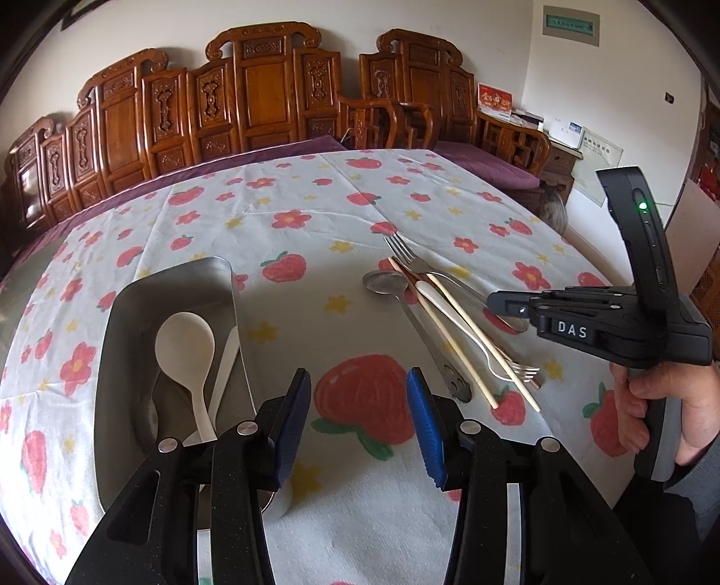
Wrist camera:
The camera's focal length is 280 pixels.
How far does the spot at (x=520, y=216) lie from the point of view of this shot? Report lengths in inches.
17.1 inches
How far does the camera sit from the spot at (x=260, y=393)? Report lengths in inches.
7.6 inches
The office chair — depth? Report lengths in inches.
not found
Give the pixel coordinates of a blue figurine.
not in frame
Is there a metal tray in view? (yes/no)
yes
